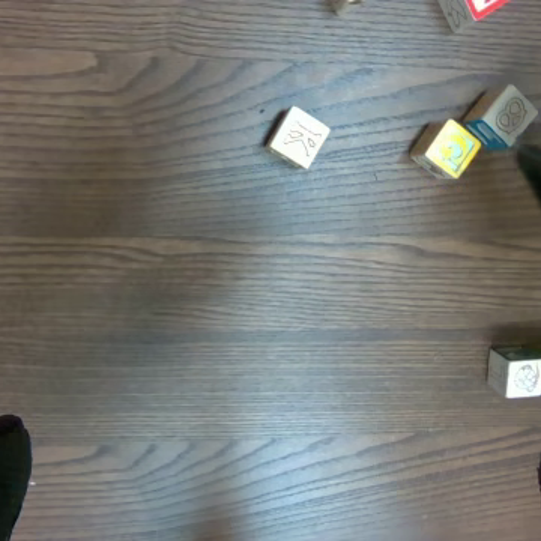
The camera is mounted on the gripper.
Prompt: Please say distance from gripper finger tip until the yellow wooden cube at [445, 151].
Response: About 283 millimetres

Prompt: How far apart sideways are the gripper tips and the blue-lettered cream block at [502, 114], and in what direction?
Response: Right: 151 millimetres

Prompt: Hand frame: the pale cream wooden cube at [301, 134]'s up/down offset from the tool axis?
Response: Up: 13 millimetres

